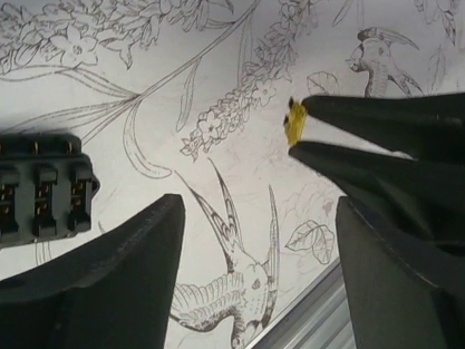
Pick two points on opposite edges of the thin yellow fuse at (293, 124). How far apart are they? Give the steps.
Physical size ≈ 1.9 cm
Edge pixels: (288, 143), (299, 103)
Size in the image = √((299 − 288)² + (143 − 103)²) = 41 px
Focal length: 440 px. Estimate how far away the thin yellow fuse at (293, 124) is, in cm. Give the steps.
Distance = focal length × physical size ÷ size in the image = 440 × 1.9 ÷ 41 = 20.4 cm
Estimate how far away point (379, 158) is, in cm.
18.4
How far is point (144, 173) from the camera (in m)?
0.25
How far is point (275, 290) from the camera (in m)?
0.35
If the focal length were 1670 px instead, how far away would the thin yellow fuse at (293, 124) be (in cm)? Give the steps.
Distance = focal length × physical size ÷ size in the image = 1670 × 1.9 ÷ 41 = 77.4 cm
